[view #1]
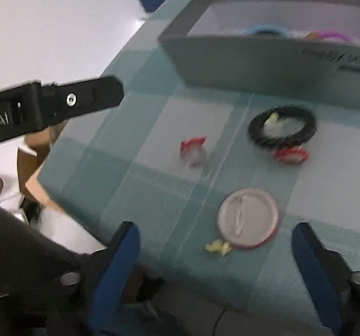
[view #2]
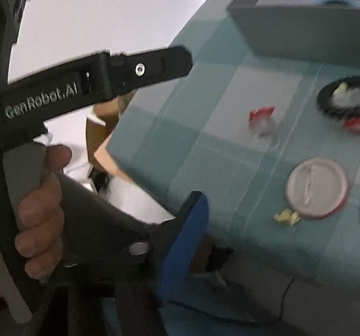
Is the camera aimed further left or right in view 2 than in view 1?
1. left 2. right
1
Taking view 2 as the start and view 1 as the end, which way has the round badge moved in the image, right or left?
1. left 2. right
1
